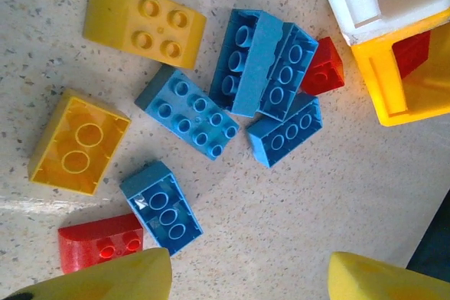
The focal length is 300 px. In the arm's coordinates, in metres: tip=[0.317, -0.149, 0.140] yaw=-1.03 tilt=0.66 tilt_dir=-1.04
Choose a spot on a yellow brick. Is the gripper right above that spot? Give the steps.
Yellow brick: at (84, 133)
Spot straight below the gripper: (122, 137)
Offset right in the image ≈ -0.022 m
Offset up in the image ≈ 0.014 m
Image right, in the arm's axes = (cos(yaw), sin(yaw)) = (cos(-1.03), sin(-1.03)) = (0.515, -0.857)
Image up, in the arm's axes = (-sin(yaw), cos(yaw)) = (0.857, 0.515)
Move = offset right * image right + offset up * image up = -0.022 * (0.515, -0.857) + 0.014 * (0.857, 0.515) = (0.001, 0.026) m
Goal = tip + move = (0.317, -0.149) + (0.001, 0.026) = (0.318, -0.123) m
Length of the move = sqrt(0.001^2 + 0.026^2) = 0.026 m
Lined up (within 0.02 m)? 0.026 >= 0.02, so no
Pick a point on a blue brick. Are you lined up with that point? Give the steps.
Blue brick: at (151, 191)
Spot straight below the gripper: (122, 137)
Offset right in the image ≈ 0.006 m
Offset up in the image ≈ -0.033 m
Image right, in the arm's axes = (cos(yaw), sin(yaw)) = (cos(-1.03), sin(-1.03)) = (0.515, -0.857)
Image up, in the arm's axes = (-sin(yaw), cos(yaw)) = (0.857, 0.515)
Move = offset right * image right + offset up * image up = 0.006 * (0.515, -0.857) + (-0.033) * (0.857, 0.515) = (-0.025, -0.022) m
Goal = tip + move = (0.317, -0.149) + (-0.025, -0.022) = (0.292, -0.171) m
Length of the move = sqrt((-0.025)^2 + (-0.022)^2) = 0.033 m
Lined up (within 0.02 m)? 0.033 >= 0.02, so no
